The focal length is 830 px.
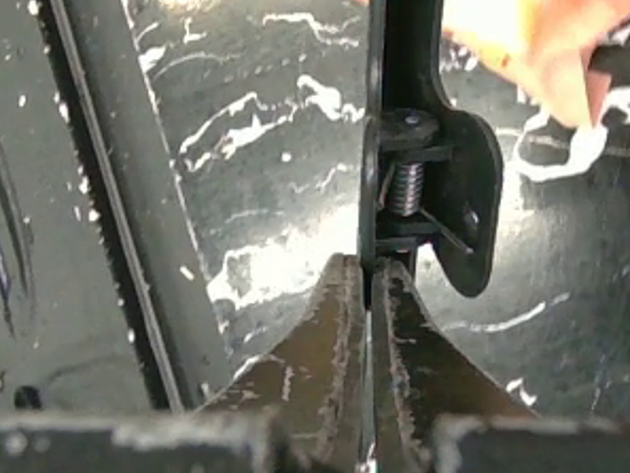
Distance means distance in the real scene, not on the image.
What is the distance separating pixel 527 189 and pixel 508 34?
13.1 cm

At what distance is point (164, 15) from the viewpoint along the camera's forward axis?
1.191ft

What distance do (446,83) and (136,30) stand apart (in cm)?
14.2

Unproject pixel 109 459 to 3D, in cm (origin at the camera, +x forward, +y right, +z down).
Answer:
(3.5, -0.8, 0.9)

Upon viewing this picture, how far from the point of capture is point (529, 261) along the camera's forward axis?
12.55 inches

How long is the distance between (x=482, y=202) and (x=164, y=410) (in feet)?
0.944

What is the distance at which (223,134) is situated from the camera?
0.360 metres

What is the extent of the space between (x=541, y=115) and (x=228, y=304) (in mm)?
157

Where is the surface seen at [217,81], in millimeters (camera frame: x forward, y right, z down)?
(358, -42, -67)

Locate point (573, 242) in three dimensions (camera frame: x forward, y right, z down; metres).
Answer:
(0.312, 0.099, 0.002)

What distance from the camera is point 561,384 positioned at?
320mm

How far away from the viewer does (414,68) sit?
13.7 cm

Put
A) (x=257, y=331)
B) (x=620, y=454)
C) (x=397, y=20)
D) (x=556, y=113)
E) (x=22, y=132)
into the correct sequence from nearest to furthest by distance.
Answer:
(x=620, y=454)
(x=397, y=20)
(x=556, y=113)
(x=257, y=331)
(x=22, y=132)

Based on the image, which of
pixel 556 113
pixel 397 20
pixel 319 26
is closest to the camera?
pixel 397 20

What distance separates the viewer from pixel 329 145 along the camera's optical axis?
0.343 metres

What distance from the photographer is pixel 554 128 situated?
0.309 meters

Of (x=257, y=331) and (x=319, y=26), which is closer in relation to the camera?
(x=319, y=26)

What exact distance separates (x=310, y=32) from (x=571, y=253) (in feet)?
0.451

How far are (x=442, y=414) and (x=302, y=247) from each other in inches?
10.68

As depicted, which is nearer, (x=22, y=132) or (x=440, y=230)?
(x=440, y=230)

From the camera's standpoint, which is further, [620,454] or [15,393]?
[15,393]

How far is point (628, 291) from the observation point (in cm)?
30.7

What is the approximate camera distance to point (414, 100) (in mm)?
139
